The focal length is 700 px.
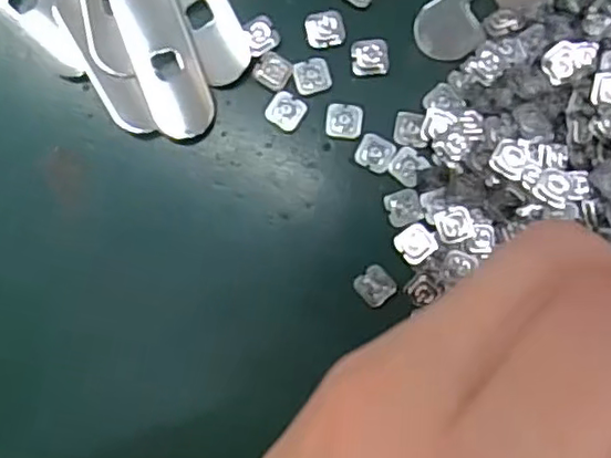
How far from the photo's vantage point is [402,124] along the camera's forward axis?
206 mm

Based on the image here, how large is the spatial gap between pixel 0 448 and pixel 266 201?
105 mm

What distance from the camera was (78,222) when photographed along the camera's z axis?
0.210 meters

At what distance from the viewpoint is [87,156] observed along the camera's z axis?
0.209 m

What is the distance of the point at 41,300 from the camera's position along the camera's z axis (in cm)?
20.9

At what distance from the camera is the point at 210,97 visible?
20.7cm

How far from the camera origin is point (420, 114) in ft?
0.676

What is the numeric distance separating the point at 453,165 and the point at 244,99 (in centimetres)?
6.5

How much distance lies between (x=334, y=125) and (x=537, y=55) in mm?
63

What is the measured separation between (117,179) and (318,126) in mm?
62

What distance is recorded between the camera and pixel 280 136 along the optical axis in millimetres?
208

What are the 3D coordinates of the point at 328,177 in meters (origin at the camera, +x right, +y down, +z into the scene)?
(0.007, -0.015, 0.208)

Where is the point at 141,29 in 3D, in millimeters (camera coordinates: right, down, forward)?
(-49, -59, 206)

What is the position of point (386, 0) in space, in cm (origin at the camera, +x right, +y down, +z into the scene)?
(2.4, -6.9, 20.9)

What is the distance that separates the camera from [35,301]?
0.209 meters

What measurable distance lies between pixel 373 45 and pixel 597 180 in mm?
76

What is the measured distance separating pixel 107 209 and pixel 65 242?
0.053ft

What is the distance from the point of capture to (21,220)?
0.210 m
